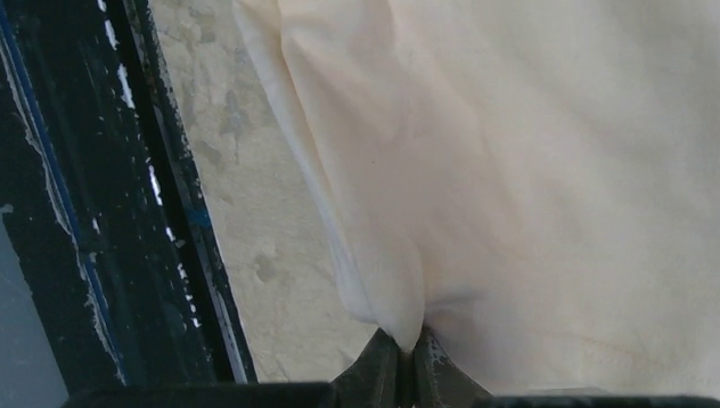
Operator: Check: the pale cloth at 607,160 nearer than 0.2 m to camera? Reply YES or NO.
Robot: YES
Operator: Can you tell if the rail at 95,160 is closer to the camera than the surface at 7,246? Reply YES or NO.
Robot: YES
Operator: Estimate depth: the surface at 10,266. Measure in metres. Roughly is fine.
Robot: 0.30
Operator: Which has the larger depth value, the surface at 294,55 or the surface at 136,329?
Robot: surface at 136,329
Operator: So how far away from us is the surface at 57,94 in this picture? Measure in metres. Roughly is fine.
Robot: 0.25
